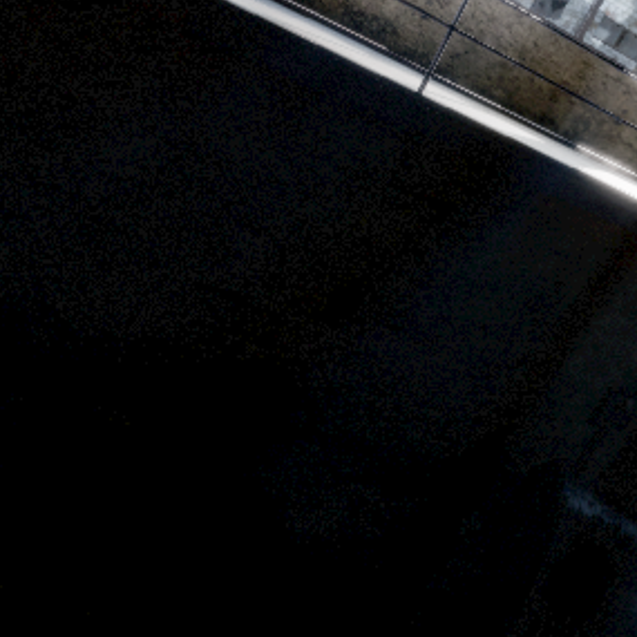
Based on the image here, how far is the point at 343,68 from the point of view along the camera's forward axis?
378cm

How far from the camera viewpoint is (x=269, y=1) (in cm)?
549

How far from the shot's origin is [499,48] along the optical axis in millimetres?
6478

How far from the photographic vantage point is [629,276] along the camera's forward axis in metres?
8.30

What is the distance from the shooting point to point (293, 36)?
364 centimetres

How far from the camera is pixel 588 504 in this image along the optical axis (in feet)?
16.6

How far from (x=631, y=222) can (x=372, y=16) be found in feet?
9.52

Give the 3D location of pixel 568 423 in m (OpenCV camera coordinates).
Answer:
(3.33, 1.34, 9.34)

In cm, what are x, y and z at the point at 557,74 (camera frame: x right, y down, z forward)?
(240, -244, 675)

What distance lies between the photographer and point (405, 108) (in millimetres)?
4090

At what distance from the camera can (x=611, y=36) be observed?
46836 millimetres

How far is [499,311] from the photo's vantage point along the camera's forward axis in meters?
8.11

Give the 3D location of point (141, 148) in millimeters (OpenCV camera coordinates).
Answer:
(-1511, -1514, 6260)
